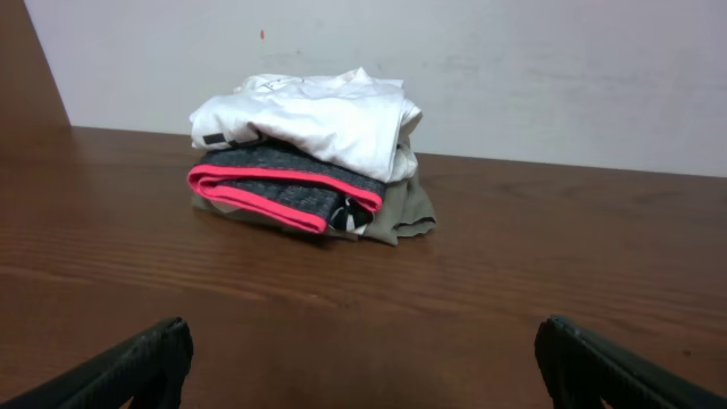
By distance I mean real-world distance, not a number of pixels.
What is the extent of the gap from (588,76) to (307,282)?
0.507 m

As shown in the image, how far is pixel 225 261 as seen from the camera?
36.2cm

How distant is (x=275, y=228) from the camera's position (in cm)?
41.3

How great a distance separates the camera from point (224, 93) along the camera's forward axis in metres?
0.601

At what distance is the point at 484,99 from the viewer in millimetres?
572

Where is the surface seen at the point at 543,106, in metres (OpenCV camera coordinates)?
(0.275, -0.153, 0.569)

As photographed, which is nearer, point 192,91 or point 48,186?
point 48,186

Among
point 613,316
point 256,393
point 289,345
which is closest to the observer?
point 256,393

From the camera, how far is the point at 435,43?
21.19 inches

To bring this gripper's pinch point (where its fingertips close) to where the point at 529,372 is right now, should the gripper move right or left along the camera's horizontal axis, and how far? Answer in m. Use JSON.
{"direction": "right", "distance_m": 0.124}

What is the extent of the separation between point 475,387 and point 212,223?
0.316 m

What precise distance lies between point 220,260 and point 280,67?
13.44 inches

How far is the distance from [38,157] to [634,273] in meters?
0.788

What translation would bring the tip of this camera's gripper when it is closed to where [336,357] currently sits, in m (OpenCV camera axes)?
(-0.021, 0.081, 0.183)

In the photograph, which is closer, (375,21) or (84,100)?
(375,21)

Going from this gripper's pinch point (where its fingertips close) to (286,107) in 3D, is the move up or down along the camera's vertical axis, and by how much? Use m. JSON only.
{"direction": "up", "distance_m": 0.126}

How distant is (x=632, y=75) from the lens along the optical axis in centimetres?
53.7

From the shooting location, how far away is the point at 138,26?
561 mm

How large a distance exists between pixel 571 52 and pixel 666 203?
0.251 meters

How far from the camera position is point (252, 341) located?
0.939 ft

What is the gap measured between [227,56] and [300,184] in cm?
34.4

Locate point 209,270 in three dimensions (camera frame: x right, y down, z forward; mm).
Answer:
(-149, 63, 350)

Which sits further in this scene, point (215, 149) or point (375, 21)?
point (375, 21)

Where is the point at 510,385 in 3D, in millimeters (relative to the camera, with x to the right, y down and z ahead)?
(104, 131, 265)

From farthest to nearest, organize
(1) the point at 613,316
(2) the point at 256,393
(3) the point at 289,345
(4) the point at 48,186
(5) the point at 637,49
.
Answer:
(5) the point at 637,49, (4) the point at 48,186, (1) the point at 613,316, (3) the point at 289,345, (2) the point at 256,393

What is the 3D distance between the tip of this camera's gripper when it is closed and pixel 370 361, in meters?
0.199

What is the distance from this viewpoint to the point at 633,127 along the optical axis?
0.575m
